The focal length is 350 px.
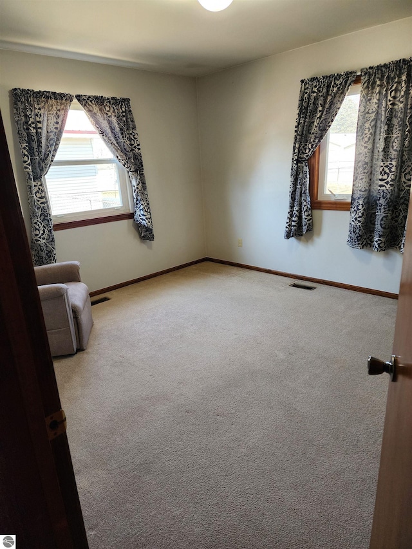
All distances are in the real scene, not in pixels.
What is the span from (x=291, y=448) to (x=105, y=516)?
0.94 m

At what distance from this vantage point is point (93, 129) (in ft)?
13.1

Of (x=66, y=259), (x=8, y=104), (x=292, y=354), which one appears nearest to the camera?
(x=292, y=354)

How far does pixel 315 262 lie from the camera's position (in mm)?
4258

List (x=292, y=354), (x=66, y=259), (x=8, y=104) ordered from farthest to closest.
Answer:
(x=66, y=259)
(x=8, y=104)
(x=292, y=354)

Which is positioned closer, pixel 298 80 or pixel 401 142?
pixel 401 142

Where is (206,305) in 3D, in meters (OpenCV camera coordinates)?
(0.00, 0.33, 3.77)

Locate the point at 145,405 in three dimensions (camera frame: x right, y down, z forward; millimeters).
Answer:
(-381, 830, 2238)

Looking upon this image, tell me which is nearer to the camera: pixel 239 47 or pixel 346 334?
pixel 346 334

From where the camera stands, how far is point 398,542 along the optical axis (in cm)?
76

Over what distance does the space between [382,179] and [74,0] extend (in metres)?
2.90

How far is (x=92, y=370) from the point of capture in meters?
2.67

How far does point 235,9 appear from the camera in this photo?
2.67 meters

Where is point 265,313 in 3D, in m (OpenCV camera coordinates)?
(0.59, 0.38, 3.50)

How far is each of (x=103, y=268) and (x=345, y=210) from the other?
287 centimetres

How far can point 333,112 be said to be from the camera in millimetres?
3592

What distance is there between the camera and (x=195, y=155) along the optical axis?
5047 millimetres

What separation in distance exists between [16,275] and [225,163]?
178 inches

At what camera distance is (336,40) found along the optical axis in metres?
3.52

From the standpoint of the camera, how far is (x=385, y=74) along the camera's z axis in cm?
320

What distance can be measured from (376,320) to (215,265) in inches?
99.2

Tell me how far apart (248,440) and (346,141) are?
125 inches
